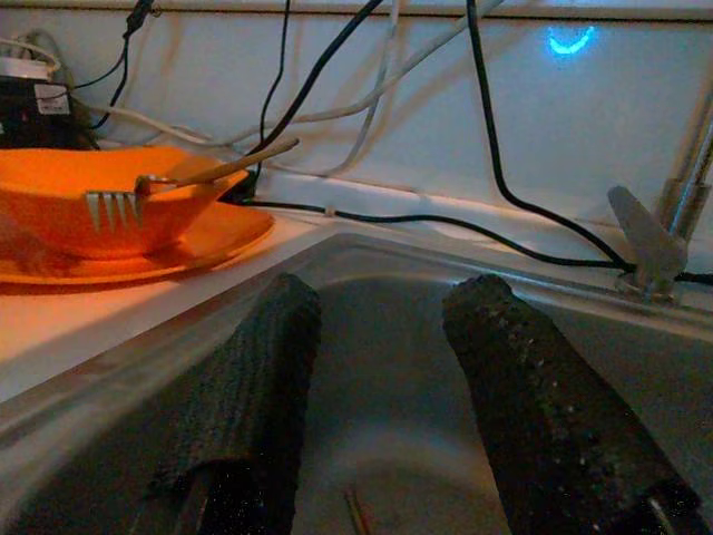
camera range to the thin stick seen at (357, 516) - 33.4 centimeters
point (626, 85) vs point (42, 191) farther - point (626, 85)
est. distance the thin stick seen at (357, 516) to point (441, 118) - 33.7 centimeters
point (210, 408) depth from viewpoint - 6.3 centimeters
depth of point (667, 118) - 33.6 centimeters
